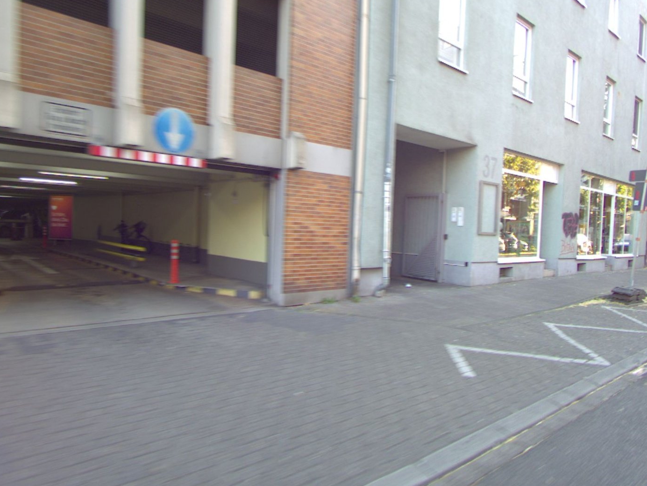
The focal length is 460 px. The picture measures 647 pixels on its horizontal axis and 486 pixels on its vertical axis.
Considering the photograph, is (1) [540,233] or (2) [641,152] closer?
(1) [540,233]

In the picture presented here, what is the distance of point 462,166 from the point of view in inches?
439

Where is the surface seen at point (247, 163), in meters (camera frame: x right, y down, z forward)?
(-1.19, -1.18, 7.13)

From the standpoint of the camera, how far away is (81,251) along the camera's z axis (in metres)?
14.4

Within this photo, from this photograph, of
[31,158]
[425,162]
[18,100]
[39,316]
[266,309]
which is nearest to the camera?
[18,100]

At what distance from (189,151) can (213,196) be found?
3896 mm

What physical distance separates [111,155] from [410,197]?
8252mm

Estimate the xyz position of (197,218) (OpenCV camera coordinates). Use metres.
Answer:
(-3.42, -0.64, 12.46)

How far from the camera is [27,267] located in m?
10.6

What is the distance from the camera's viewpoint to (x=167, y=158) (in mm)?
6076

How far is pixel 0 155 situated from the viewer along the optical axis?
26.3 feet

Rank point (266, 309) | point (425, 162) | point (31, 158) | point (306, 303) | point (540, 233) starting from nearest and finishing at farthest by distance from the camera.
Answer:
1. point (266, 309)
2. point (306, 303)
3. point (31, 158)
4. point (425, 162)
5. point (540, 233)

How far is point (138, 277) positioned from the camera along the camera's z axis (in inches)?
374

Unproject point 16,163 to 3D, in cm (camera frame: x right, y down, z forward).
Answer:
(-635, -156, 928)

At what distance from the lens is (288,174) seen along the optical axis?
7388 millimetres

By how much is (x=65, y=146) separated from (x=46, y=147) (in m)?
0.20

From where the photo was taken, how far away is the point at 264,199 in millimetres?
8459

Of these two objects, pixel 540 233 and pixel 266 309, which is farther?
pixel 540 233

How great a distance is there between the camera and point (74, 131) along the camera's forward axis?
207 inches

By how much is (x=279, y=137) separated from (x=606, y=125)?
14.2 m

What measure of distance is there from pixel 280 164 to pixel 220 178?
9.90 feet

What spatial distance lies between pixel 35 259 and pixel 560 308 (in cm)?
1302

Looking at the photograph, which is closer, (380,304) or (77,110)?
(77,110)
